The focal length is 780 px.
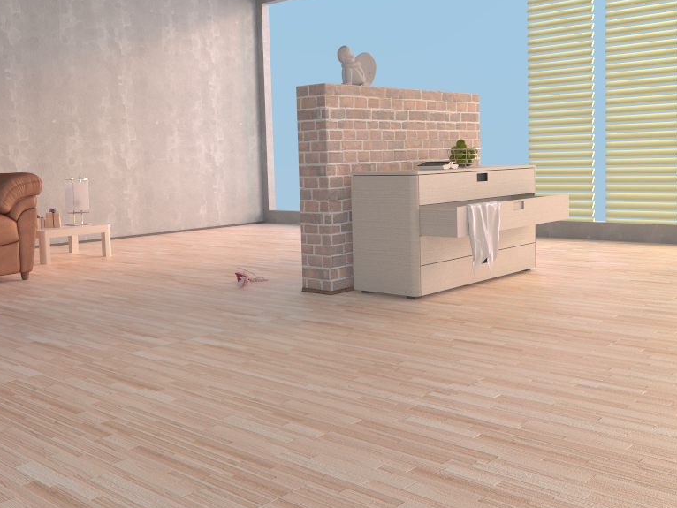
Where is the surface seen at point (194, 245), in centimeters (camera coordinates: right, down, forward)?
(-119, -7, 647)

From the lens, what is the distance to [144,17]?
7229 millimetres

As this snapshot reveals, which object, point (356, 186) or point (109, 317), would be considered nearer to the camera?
point (109, 317)

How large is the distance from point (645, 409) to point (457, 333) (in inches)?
39.5

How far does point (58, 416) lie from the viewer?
2.18m

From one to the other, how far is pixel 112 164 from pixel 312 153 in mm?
3711

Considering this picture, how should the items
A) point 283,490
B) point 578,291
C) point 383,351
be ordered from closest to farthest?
1. point 283,490
2. point 383,351
3. point 578,291

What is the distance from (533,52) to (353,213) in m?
3.04

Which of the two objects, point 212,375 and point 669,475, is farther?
point 212,375

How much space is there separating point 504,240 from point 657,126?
2104 millimetres

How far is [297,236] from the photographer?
274 inches

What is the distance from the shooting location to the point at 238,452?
1.88 metres

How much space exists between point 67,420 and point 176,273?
2.76 metres

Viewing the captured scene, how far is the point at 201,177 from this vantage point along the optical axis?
25.8 ft

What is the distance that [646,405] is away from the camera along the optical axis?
7.02ft

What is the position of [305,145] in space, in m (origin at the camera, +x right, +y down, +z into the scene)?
(-0.17, -0.55, 3.96)

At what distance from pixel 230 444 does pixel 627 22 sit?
4931mm

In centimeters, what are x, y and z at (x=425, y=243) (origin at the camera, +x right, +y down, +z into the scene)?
(42, -5, 376)

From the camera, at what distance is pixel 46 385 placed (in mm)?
2484

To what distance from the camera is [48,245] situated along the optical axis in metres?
5.49

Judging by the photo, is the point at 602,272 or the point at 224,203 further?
the point at 224,203

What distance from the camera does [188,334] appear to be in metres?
3.16

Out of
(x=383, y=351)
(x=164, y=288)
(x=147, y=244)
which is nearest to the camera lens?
(x=383, y=351)
